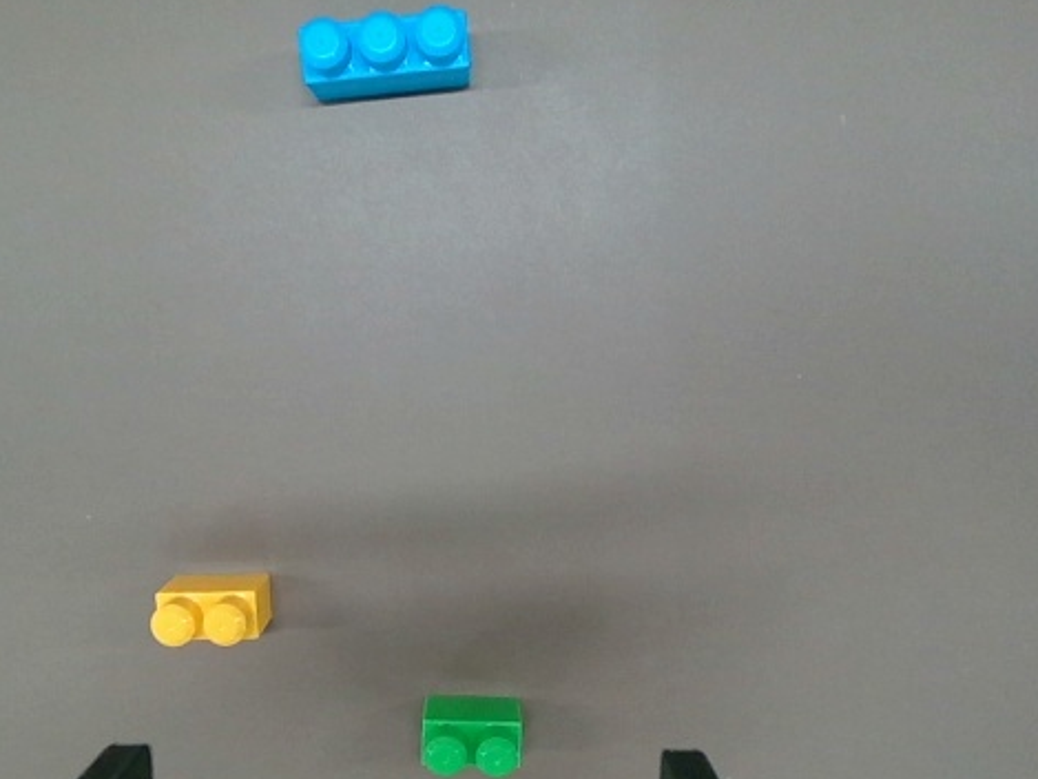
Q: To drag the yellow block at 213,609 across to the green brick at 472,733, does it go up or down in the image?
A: Down
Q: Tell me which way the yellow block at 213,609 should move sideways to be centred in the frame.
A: Right
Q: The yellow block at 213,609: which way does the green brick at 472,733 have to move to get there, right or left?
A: Left
